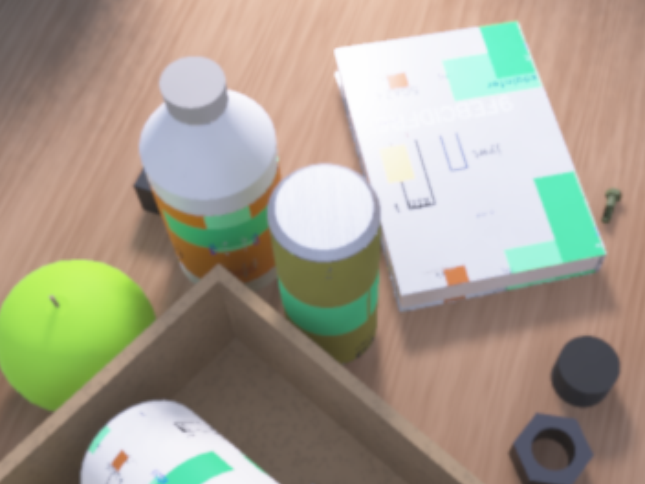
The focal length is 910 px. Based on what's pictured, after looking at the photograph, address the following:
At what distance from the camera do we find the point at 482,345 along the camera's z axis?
0.530 meters

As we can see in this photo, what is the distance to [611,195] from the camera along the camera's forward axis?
571 millimetres

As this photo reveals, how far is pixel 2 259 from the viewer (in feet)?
1.874

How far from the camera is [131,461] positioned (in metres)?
0.415

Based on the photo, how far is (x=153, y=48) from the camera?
650mm

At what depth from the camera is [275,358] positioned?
50.3cm

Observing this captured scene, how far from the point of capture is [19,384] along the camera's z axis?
0.474 metres

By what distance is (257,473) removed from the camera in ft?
1.320

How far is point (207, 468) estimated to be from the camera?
1.307 ft
